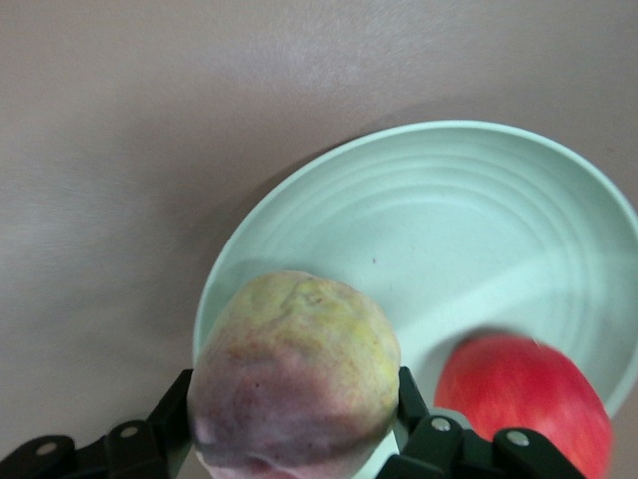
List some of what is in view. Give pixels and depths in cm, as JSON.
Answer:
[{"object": "green plate", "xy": [448, 229], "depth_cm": 19.5}, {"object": "red pomegranate-like fruit", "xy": [522, 394], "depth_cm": 17.3}, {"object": "pink-and-green peach-like fruit", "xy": [295, 374], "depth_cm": 11.6}]

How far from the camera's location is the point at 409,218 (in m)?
0.192

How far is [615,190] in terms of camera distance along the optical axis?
19.0 centimetres

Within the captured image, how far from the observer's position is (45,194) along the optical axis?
18.2 cm

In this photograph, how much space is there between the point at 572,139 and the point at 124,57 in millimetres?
211

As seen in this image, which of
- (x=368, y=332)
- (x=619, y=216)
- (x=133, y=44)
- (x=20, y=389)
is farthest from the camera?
(x=20, y=389)

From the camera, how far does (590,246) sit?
196 millimetres

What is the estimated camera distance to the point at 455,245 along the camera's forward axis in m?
0.199

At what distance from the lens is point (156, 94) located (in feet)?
0.556

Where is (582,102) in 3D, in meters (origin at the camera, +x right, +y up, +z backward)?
(0.124, 0.066, -0.181)

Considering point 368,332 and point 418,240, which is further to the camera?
point 418,240

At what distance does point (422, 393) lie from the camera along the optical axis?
22.9 centimetres

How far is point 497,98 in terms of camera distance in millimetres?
178

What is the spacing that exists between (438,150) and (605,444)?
0.482 feet

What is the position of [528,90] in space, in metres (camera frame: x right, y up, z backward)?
(0.097, 0.070, -0.178)

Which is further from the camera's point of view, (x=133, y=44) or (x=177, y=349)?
(x=177, y=349)

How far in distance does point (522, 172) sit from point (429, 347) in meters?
0.106
